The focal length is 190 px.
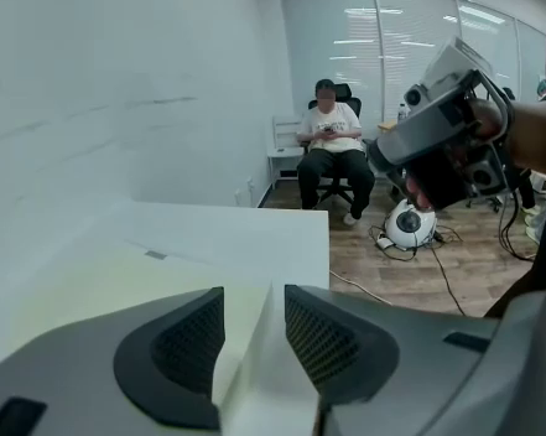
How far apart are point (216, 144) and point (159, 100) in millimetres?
459

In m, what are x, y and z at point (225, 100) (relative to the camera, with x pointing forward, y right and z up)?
(1.054, -0.301, 0.765)

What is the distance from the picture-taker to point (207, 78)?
0.830 m

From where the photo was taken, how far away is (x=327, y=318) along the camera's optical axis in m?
0.074

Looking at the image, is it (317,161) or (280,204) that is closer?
(317,161)

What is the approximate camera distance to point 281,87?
1.918 m

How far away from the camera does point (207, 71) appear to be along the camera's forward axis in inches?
32.17

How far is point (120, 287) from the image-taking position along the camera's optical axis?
18.1 centimetres

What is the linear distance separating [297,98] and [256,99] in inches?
26.09

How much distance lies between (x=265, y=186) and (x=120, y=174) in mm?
1626

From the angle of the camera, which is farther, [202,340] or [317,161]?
[317,161]

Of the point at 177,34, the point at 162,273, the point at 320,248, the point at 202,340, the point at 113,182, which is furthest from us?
the point at 177,34

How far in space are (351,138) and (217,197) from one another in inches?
46.49

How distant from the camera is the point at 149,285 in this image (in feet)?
0.604

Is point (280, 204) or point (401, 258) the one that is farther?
point (280, 204)

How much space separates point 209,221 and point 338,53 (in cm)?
238.5

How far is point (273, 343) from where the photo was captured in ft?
0.631

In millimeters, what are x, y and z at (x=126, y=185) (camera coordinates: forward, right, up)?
(498, -474, 97)

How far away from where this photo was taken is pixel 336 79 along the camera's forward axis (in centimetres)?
178.4

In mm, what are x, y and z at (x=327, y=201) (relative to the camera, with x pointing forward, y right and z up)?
(1824, 540, 160)

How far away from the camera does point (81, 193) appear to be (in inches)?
13.89

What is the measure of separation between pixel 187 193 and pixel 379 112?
228.3cm

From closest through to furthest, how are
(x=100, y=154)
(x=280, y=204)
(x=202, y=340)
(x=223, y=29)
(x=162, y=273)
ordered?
(x=202, y=340) < (x=162, y=273) < (x=100, y=154) < (x=223, y=29) < (x=280, y=204)
